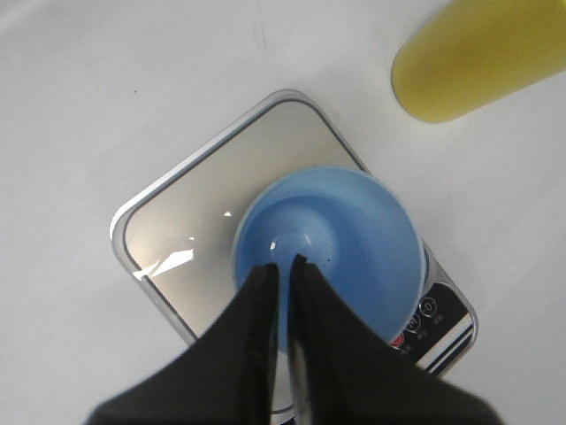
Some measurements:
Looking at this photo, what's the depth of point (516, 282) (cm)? The scene depth at point (516, 282) is 29.9cm.
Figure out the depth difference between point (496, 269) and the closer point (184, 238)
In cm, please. Along the optical axis, point (496, 269) lies beyond point (184, 238) by 6.2cm.
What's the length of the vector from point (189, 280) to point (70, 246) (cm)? The direct distance between point (189, 280) and point (70, 246) works out to 8.1cm.
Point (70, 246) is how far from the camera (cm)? Point (70, 246) sits 26.0cm from the camera.
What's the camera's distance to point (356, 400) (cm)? Relative to the camera, point (356, 400) sits at a depth of 6.0cm.
